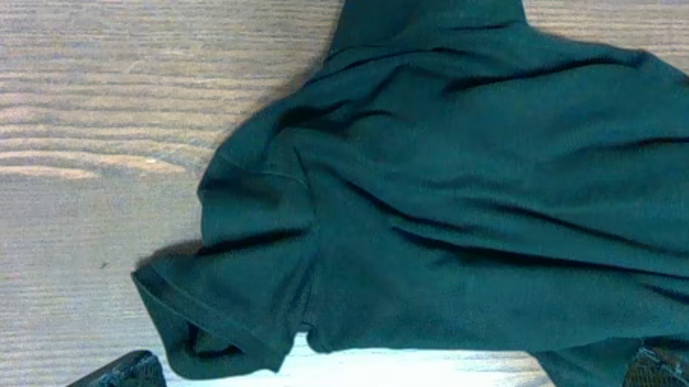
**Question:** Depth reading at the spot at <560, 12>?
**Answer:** That's 41.3 cm.

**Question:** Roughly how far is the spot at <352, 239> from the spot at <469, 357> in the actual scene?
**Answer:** The distance is about 13.4 cm.

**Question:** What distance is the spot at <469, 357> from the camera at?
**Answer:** Maybe 37.9 cm.

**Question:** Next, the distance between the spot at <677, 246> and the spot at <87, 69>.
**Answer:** Roughly 49.7 cm in a straight line.

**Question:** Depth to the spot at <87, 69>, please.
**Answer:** About 38.9 cm from the camera.

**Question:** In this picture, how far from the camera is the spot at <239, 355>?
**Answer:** 35.4 cm, roughly.

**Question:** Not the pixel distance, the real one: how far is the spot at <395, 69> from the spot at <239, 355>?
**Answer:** Around 23.9 cm.

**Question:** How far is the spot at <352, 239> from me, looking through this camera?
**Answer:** It's roughly 36.3 cm from the lens.

